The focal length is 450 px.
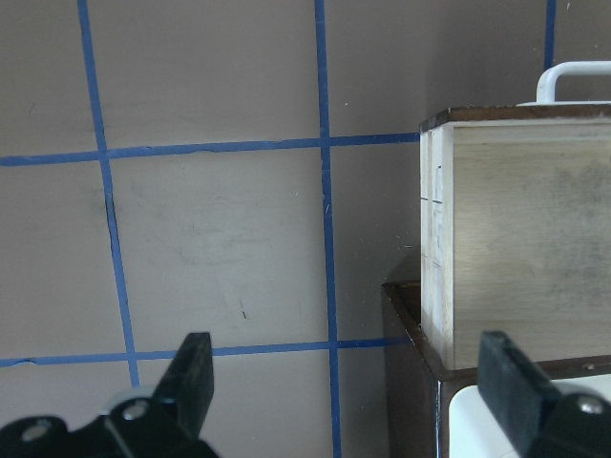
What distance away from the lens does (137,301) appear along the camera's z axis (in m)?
0.51

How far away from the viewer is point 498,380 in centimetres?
12.8

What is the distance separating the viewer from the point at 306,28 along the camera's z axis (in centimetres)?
45.5

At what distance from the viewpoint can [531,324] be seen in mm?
389

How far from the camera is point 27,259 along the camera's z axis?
49.4cm

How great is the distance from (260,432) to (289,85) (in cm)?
40.7

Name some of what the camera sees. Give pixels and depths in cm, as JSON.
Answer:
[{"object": "drawer", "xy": [516, 239], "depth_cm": 38.0}]

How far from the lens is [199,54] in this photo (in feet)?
1.50

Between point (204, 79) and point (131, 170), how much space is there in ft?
0.41

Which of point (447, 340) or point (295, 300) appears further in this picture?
point (295, 300)

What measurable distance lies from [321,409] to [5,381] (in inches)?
14.72

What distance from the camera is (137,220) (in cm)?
48.9

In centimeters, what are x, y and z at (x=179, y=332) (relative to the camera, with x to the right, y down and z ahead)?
(-15.4, 12.1, 51.5)

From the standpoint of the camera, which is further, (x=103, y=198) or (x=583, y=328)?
(x=103, y=198)

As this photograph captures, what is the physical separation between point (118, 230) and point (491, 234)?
381mm

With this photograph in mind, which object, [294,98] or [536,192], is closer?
[536,192]

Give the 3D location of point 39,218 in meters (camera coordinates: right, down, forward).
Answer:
(-0.299, -0.010, 0.486)

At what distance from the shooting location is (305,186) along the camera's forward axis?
48.7 centimetres
